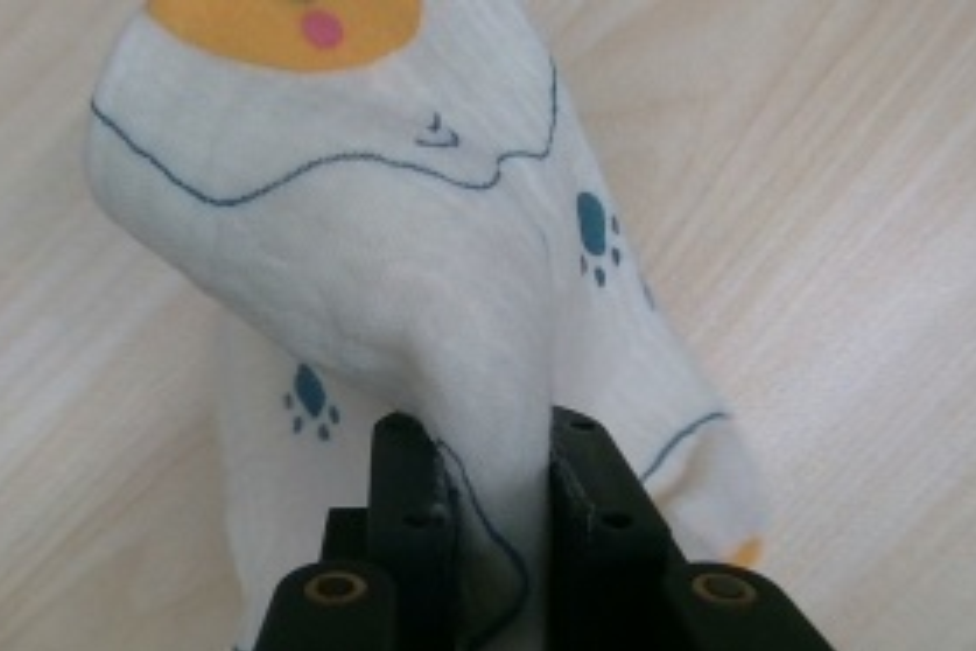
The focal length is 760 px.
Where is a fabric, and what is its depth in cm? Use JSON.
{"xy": [383, 278], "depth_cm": 9.2}
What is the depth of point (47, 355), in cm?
16.4
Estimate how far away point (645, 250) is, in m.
0.163
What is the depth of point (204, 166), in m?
0.097
